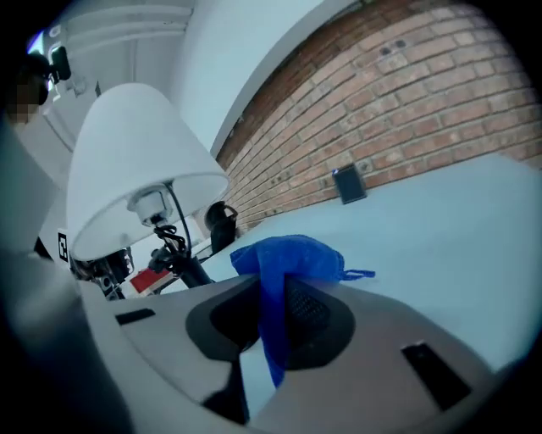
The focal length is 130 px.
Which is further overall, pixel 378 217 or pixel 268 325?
pixel 378 217

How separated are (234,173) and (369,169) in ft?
3.231

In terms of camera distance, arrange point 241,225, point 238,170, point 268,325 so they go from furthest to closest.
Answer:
1. point 241,225
2. point 238,170
3. point 268,325

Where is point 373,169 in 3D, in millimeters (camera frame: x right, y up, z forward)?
(400, 175, 413)

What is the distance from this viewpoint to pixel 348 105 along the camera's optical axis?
36.0 cm

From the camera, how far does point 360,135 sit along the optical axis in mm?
390

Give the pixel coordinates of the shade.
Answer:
[135, 164]

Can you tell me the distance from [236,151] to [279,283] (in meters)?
1.022

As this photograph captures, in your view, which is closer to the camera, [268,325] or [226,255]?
[268,325]

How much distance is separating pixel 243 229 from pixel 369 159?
1.295 metres

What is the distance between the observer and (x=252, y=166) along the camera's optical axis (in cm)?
87.5

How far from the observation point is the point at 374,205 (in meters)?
0.321

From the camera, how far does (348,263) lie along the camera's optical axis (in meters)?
0.196

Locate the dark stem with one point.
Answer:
[190, 264]

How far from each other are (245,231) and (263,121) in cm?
110.5

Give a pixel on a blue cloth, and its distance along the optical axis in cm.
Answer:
(288,258), 9.9 cm

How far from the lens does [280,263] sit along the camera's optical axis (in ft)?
0.322

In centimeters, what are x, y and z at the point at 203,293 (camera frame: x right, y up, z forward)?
(-4.1, -4.7, 6.3)

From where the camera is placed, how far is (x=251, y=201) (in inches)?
41.97

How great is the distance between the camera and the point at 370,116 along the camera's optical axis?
33.1 cm
